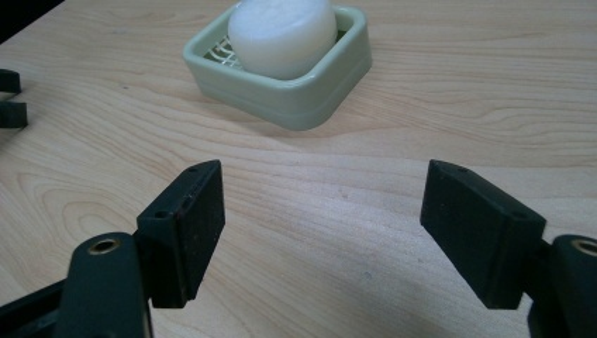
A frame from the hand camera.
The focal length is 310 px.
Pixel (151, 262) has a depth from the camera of 68 mm.
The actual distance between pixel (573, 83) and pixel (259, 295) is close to 196 mm.
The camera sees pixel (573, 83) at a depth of 162 mm.
